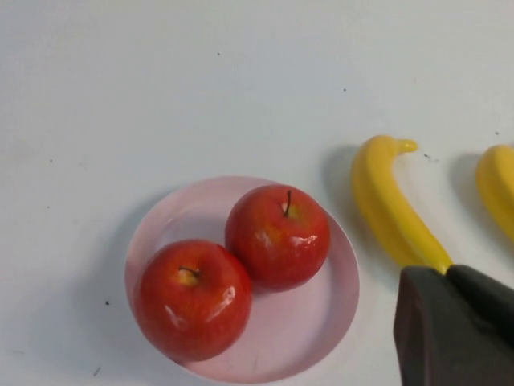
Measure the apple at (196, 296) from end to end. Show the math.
Real size ≈ 7.5 cm
Endpoints: (154, 346), (232, 255)
Size in pixels = sqrt((232 - 154)^2 + (346 - 255)^2) = 120 px
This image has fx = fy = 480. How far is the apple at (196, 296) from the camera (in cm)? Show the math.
Distance from the camera = focal length * real size / size in pixels = 480 * 7.5 / 120 = 30.0 cm
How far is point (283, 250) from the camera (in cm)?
32.4
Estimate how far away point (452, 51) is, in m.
0.63
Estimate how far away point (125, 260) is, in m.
0.37
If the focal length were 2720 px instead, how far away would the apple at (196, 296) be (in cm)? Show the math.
Distance from the camera = focal length * real size / size in pixels = 2720 * 7.5 / 120 = 170.0 cm
